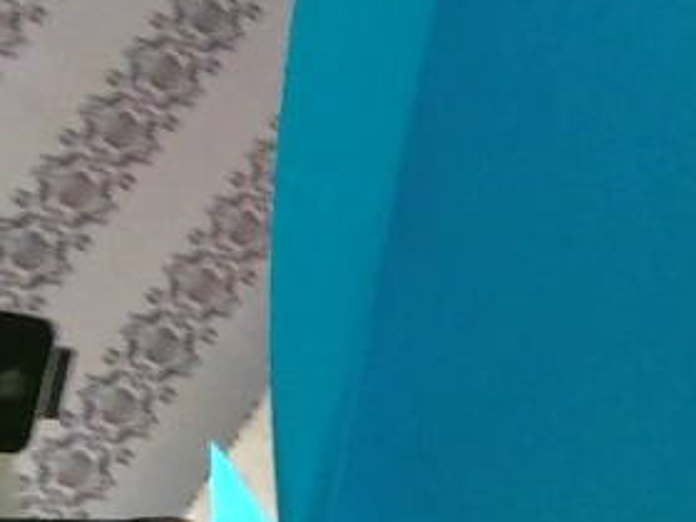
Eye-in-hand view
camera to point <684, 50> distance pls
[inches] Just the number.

6.6

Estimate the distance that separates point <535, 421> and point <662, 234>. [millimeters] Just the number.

37

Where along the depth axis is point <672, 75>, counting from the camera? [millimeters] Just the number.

166

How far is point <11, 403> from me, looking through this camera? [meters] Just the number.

0.281

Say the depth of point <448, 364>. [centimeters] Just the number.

15.3

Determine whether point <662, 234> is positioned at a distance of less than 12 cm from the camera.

No.

